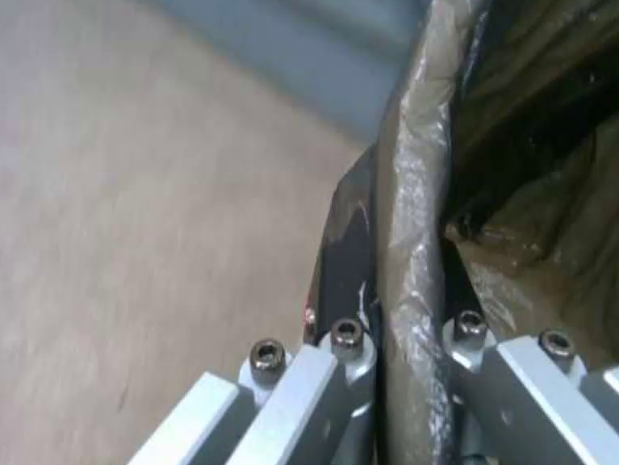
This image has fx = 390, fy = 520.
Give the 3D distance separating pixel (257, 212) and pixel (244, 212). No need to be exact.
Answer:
Approximately 2 centimetres
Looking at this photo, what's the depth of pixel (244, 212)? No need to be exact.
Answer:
Approximately 65 centimetres
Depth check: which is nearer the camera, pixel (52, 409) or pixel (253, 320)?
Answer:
Pixel (52, 409)
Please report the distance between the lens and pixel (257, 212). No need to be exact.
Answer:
Approximately 66 centimetres
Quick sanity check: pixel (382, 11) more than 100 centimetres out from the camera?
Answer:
No
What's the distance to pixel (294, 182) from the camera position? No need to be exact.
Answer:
Approximately 71 centimetres
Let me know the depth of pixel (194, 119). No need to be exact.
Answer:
Approximately 76 centimetres
